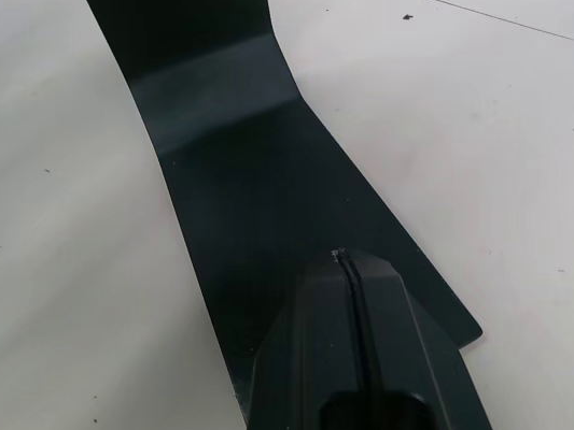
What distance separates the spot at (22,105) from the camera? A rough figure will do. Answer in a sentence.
Seen from the camera, the spot at (22,105) lies at a depth of 165 mm.
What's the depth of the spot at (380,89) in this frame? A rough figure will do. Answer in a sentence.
The depth of the spot at (380,89) is 146 mm.
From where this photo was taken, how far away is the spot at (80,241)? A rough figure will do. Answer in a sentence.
The spot at (80,241) is at a depth of 125 mm.
